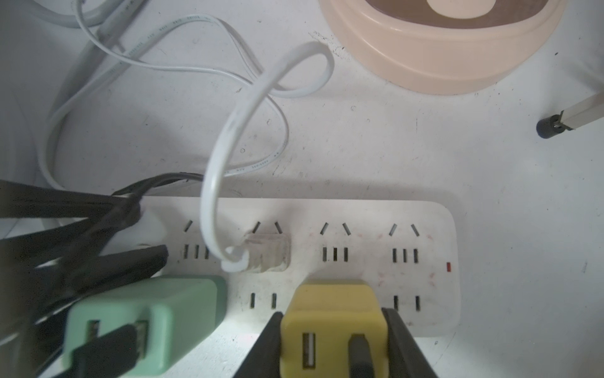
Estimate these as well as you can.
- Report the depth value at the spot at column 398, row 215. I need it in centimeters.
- Looks like 14.0cm.
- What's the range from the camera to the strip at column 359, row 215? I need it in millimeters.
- Approximately 140mm.
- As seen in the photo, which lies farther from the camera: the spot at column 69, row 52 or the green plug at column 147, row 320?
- The spot at column 69, row 52 is further away.
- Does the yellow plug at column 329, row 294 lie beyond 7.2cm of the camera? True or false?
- true
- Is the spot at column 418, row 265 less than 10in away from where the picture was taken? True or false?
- true
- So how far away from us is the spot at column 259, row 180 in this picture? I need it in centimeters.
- Estimated at 16.9cm.
